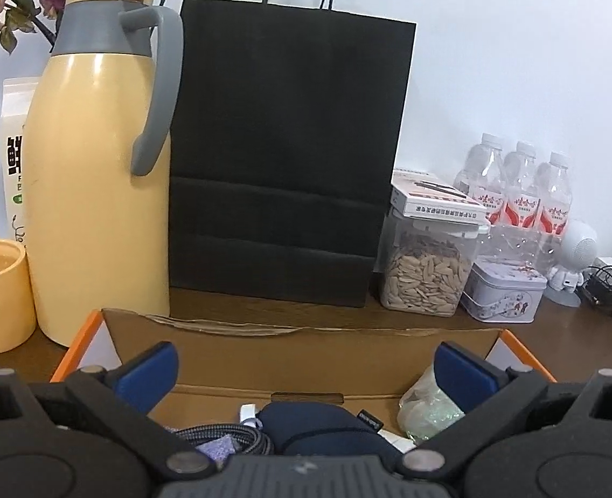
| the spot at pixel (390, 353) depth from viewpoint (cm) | 31 |
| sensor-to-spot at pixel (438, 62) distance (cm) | 49 |
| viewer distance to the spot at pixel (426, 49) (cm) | 48 |
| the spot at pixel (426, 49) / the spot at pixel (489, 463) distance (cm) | 54 |
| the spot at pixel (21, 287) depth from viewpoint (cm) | 29 |
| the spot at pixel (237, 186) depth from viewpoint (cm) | 43 |
